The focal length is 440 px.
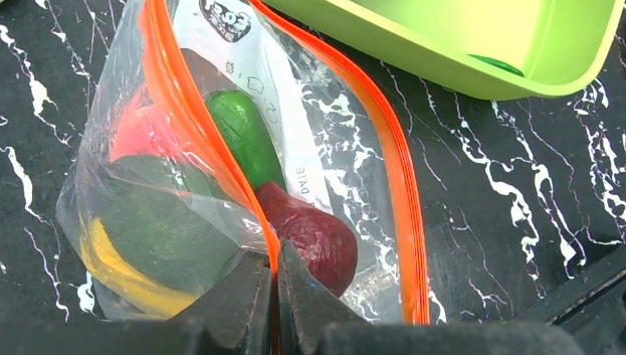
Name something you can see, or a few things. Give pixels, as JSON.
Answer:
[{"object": "orange zipper", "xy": [184, 122]}, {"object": "clear zip-top bag", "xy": [335, 131]}]

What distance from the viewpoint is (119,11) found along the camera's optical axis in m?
0.36

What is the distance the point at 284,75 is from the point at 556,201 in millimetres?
355

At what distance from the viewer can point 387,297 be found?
1.219 feet

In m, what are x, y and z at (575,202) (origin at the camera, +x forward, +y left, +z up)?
(0.440, -0.255, -0.025)

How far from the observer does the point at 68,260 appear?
1.017 feet

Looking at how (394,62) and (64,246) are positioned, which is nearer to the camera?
(64,246)

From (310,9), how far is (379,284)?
231 millimetres

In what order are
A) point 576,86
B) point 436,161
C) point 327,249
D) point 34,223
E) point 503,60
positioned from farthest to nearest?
point 503,60 > point 436,161 > point 576,86 > point 34,223 > point 327,249

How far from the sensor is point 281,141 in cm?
19.8

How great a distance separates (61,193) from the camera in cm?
31.2

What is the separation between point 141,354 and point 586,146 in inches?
20.34

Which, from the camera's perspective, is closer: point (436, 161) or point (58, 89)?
point (58, 89)

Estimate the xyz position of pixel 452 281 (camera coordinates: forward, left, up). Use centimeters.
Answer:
(39.0, -12.3, -9.2)

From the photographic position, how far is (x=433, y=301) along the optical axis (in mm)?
381

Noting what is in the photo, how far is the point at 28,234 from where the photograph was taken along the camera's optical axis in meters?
0.31

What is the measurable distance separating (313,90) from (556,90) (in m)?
0.19

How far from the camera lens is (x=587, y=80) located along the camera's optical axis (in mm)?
366
